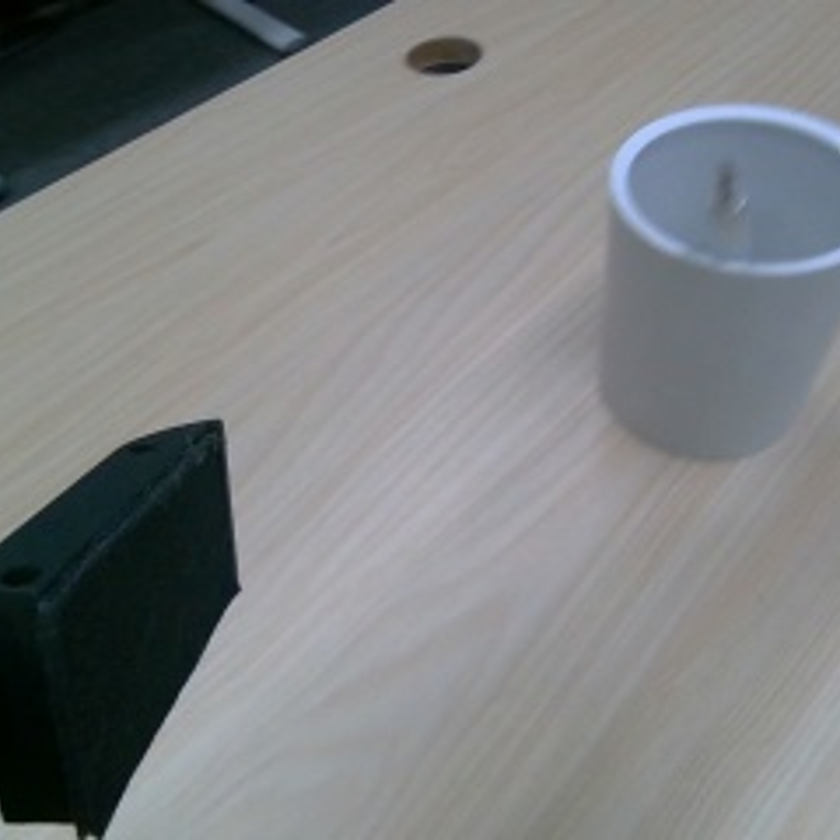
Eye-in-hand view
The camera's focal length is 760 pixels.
Question: Give your best guess for how wide the white cup is. Answer in mm.
Answer: 80 mm

Question: Tell me the actual length of the white cup. Answer in mm.
Answer: 126 mm

Question: Camera distance of the white cup? Answer in mm.
Answer: 216 mm

